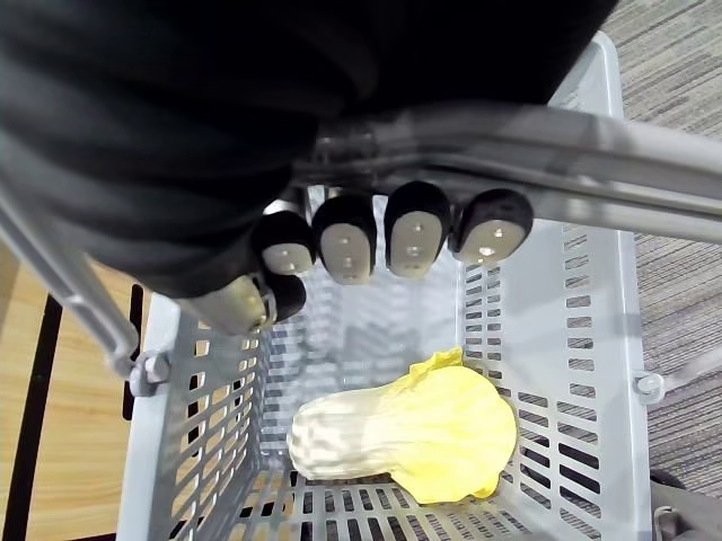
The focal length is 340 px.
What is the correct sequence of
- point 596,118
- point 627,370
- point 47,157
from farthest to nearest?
point 627,370 > point 596,118 > point 47,157

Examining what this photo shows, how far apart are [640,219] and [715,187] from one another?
1.6 cm

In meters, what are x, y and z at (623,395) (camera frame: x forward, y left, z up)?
(0.176, -0.141, -0.058)

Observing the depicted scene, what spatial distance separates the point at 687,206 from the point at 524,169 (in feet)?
0.152

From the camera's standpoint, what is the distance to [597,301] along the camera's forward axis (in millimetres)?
196

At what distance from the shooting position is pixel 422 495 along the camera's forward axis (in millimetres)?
262

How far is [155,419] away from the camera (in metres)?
0.153

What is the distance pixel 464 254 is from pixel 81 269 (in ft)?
0.332

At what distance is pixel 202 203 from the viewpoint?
5.8 cm

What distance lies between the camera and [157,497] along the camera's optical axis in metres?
0.153

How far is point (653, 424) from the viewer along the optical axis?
1.348 feet

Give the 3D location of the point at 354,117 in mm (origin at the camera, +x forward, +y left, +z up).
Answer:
(71, -1, 34)

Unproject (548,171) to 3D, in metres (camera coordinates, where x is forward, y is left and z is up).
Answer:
(0.078, -0.045, 0.025)

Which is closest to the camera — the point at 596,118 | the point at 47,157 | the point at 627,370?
the point at 47,157

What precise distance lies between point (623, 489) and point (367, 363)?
0.715ft

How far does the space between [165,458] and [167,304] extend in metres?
0.071

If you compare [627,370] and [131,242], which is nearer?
[131,242]

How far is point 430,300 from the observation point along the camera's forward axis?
36.3 cm

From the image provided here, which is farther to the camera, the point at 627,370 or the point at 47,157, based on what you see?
the point at 627,370

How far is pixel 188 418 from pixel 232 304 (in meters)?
0.122

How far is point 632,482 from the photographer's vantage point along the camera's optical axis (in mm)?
168

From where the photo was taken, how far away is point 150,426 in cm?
15.3
